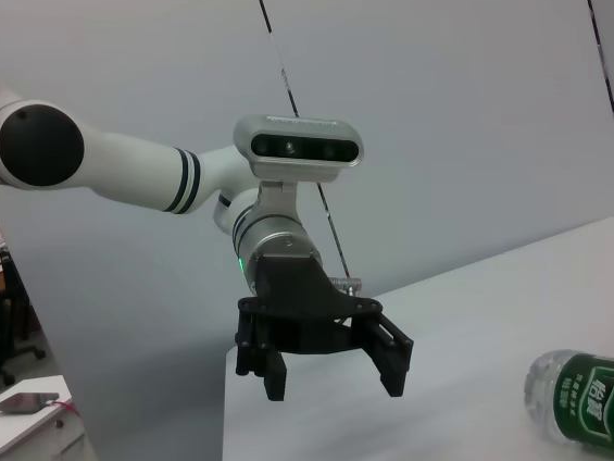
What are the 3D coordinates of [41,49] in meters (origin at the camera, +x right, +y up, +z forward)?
(-0.323, 0.221, 0.809)

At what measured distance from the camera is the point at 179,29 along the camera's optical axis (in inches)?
32.40

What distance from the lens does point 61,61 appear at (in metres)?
0.814

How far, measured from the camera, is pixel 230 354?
0.857m

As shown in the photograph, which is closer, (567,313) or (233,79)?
(567,313)

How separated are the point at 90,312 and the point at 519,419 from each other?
568 millimetres

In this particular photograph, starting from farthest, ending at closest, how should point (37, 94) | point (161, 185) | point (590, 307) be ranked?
point (37, 94) > point (590, 307) > point (161, 185)

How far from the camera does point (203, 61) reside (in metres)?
0.834

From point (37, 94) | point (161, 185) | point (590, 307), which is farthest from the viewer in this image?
point (37, 94)

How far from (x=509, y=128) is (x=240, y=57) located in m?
0.368

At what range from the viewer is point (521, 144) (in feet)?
2.940

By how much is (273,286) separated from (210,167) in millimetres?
177

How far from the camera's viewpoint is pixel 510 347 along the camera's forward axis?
0.633 metres

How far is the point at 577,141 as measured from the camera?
2.958ft

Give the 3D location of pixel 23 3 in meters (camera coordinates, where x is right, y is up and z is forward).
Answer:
(-0.340, 0.272, 0.797)

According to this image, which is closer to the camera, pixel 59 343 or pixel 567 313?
pixel 567 313

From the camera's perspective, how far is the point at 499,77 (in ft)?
2.878

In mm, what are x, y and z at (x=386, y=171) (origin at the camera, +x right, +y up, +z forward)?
(107, 80, 889)

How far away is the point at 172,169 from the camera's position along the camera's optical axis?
567 millimetres

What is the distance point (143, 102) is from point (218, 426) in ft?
1.465

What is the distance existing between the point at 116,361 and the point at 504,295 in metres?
0.504

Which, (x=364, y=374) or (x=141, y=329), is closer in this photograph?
(x=364, y=374)

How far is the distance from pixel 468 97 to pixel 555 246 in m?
0.228
